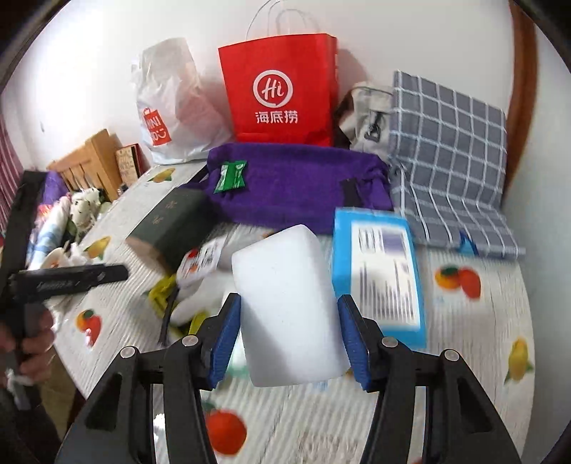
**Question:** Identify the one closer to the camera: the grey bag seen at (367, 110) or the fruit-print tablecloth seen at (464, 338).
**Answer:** fruit-print tablecloth

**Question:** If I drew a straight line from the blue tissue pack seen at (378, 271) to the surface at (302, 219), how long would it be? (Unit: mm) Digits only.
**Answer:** 127

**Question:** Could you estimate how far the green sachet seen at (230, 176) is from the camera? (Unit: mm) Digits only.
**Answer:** 397

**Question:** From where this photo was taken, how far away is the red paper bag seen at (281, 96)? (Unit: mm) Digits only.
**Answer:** 369

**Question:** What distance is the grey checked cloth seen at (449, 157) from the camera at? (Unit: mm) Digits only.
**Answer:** 290

